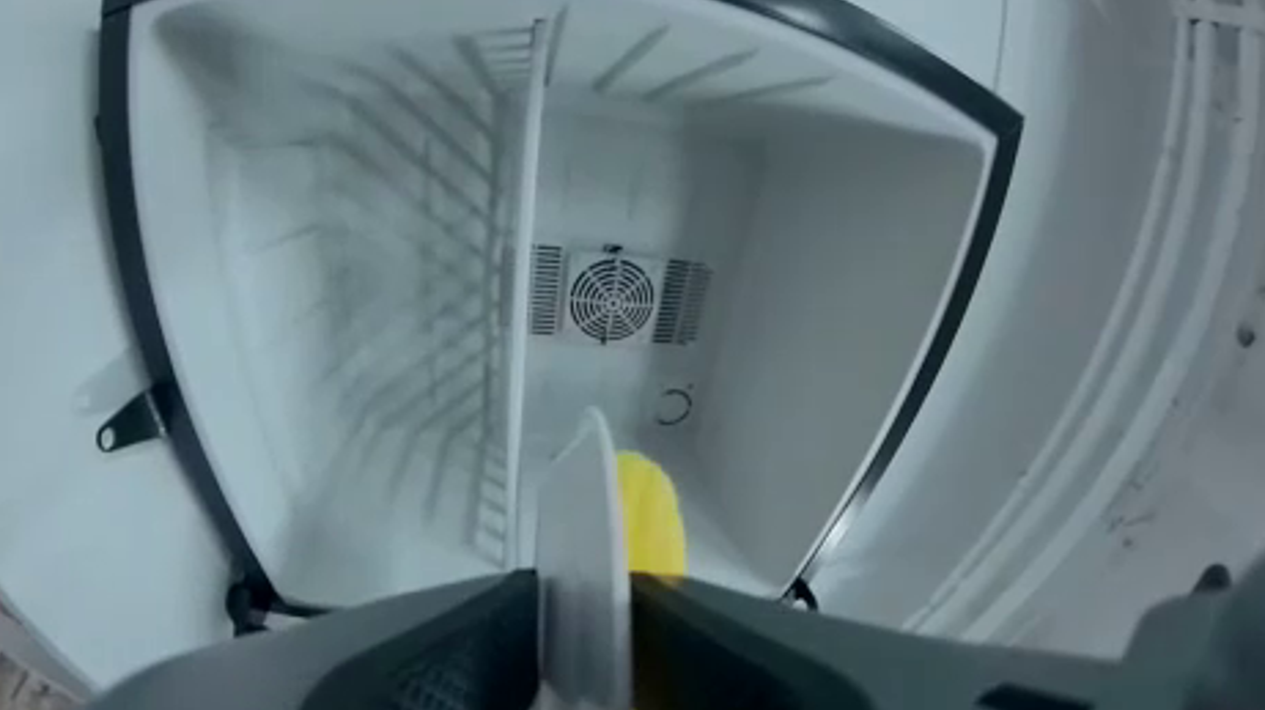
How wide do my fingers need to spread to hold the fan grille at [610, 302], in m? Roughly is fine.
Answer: That'd be about 0.08m.
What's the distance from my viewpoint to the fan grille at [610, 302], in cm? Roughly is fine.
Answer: It's about 38cm away.
